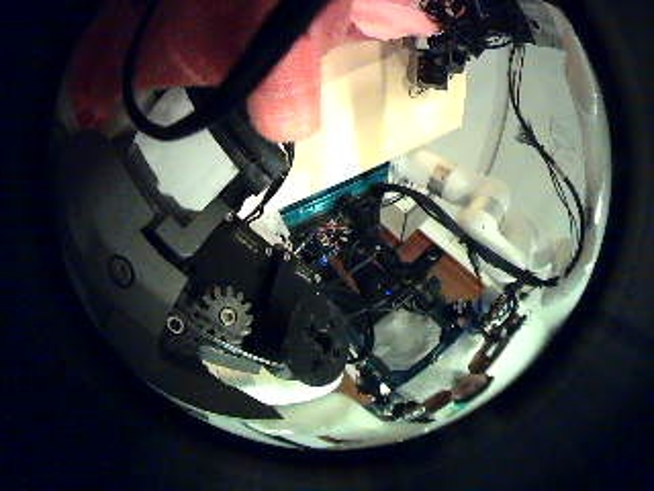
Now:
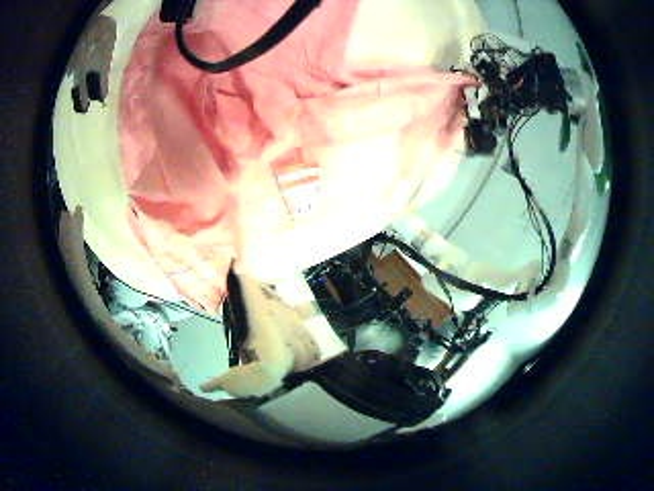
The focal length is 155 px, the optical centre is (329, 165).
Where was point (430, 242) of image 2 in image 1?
[453, 178]
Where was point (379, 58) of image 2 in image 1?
out of view
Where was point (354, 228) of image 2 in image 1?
[322, 137]
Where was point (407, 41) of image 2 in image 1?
out of view
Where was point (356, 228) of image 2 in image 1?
[326, 139]
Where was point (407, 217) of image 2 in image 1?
[414, 153]
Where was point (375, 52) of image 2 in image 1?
out of view
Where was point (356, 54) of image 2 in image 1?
out of view
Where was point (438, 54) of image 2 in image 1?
out of view
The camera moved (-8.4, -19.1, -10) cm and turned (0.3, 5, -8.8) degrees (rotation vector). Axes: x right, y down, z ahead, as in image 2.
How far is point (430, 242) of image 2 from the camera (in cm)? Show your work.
In image 1: (453, 178)
Lens distortion: too large to triangulate
Estimated depth ~ 42.5 cm
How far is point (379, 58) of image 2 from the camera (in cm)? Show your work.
In image 1: out of view, so can't triangulate
Estimated depth ~ 16.2 cm
